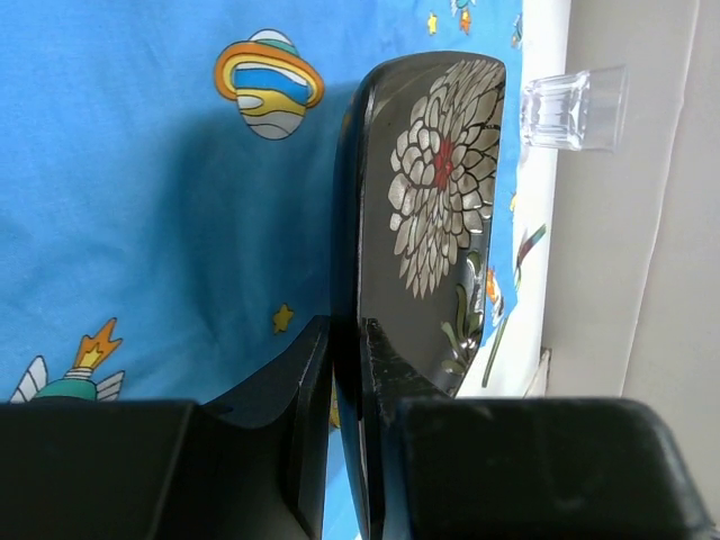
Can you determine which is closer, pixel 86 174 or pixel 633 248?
pixel 86 174

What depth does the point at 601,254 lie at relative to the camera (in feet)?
2.36

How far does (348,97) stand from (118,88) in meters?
0.11

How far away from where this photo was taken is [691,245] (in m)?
0.65

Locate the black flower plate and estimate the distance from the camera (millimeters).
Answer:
(434,203), 221 millimeters

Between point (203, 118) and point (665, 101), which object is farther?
point (665, 101)

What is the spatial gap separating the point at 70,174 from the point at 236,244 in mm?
56

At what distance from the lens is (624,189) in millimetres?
668

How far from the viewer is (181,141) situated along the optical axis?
0.13 meters

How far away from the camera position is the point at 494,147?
255 millimetres

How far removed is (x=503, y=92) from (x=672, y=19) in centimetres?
52.2

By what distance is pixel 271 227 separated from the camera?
0.547 ft

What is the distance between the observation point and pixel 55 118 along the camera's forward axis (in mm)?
103

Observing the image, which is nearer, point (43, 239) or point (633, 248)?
point (43, 239)

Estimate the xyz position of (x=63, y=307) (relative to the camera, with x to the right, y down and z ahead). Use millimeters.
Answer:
(-76, 8, 111)

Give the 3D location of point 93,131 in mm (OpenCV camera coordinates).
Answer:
(-68, -37, 111)

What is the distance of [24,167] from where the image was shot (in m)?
0.10

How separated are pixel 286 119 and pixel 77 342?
10.4cm
